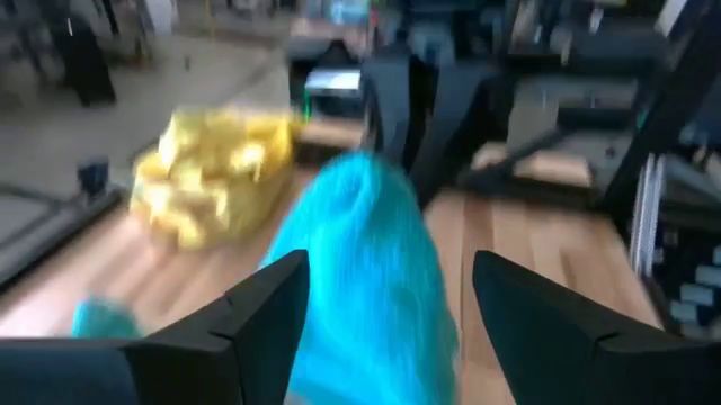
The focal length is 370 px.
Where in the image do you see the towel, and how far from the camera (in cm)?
(366, 264), 13.0 cm

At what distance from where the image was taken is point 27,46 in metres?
2.86

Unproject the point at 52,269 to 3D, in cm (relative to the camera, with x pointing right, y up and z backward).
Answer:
(-38.0, -7.8, -44.1)

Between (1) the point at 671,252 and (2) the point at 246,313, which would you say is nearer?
(2) the point at 246,313

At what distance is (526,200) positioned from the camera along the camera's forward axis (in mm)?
598

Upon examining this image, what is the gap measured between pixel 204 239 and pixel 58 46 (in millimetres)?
3171

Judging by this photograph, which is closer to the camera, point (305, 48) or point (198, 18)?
point (305, 48)

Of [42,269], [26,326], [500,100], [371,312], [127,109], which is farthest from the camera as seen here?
[127,109]

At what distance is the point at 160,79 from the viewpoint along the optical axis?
3357mm

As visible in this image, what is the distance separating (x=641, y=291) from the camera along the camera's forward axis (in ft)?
1.51

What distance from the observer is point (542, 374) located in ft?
0.24

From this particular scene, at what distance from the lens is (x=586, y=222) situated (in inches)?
22.40

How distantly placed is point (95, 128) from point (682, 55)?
10.258ft

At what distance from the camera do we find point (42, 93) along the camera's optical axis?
2946 mm

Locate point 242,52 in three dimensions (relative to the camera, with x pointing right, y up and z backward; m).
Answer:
(-1.388, 1.774, -4.186)

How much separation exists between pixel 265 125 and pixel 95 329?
32.3 cm

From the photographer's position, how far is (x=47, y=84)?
3087 millimetres

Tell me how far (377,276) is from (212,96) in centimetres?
337.5
